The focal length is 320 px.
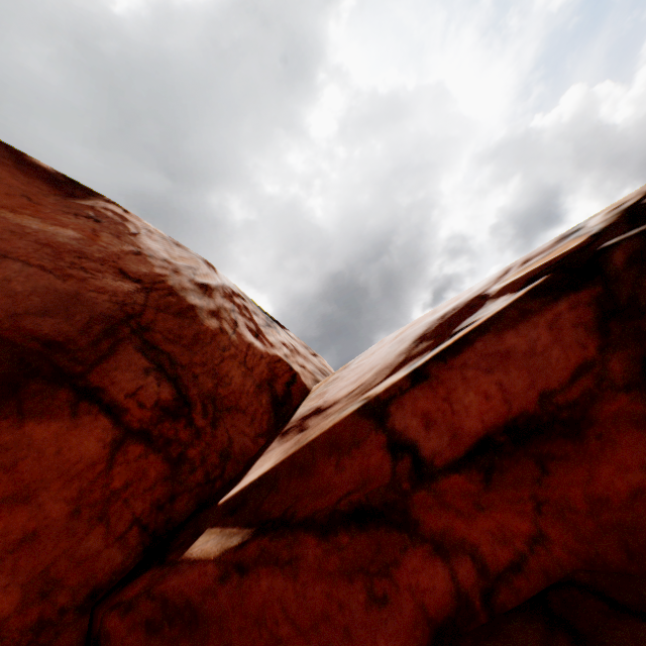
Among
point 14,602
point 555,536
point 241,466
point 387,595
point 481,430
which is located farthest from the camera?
point 241,466

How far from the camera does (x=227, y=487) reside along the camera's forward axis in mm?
5082

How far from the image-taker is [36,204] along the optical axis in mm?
6363

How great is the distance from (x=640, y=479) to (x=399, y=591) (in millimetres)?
2174

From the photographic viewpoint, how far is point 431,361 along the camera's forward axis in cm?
405

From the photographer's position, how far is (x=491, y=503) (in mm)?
2924

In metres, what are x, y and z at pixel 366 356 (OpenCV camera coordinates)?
(0.99, 0.77, 7.32)

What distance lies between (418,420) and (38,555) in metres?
4.65

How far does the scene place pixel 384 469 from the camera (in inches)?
141

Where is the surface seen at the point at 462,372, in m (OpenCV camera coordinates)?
(1.62, 0.58, 3.75)

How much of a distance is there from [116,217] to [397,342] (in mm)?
6824

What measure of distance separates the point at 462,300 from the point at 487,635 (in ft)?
15.0

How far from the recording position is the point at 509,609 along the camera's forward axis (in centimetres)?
246

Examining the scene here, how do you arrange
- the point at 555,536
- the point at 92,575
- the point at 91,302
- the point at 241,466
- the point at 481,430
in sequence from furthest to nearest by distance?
the point at 241,466, the point at 91,302, the point at 92,575, the point at 481,430, the point at 555,536

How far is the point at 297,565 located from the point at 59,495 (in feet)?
10.1

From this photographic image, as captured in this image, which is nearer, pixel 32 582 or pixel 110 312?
pixel 32 582

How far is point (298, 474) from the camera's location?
163 inches

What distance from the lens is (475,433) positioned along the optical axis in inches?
131

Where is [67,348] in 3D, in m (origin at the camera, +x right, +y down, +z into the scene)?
(-3.51, 0.35, 4.43)

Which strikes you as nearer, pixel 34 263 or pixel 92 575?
pixel 92 575

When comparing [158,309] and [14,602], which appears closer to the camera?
[14,602]

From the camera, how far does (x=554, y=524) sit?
2650 mm

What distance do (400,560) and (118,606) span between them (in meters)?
3.05
